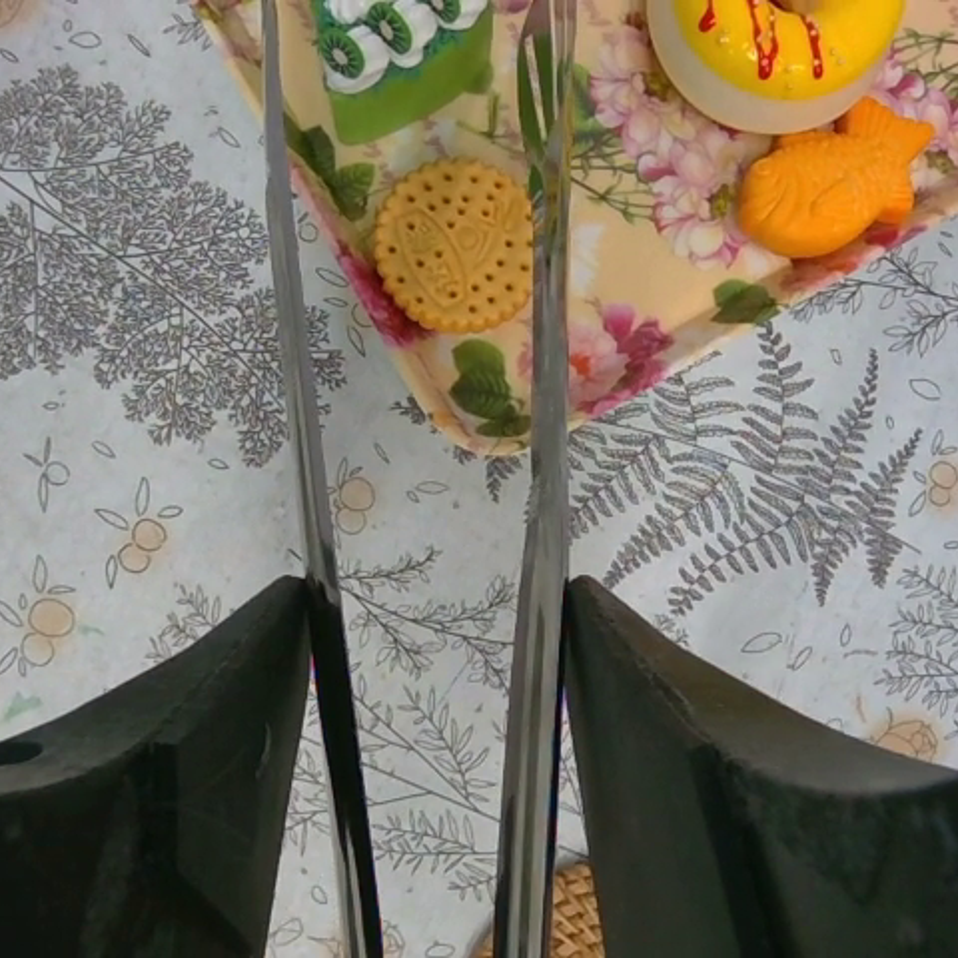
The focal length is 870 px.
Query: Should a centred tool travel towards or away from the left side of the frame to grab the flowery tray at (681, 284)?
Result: Away from
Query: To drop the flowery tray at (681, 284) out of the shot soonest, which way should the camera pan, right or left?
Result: Left
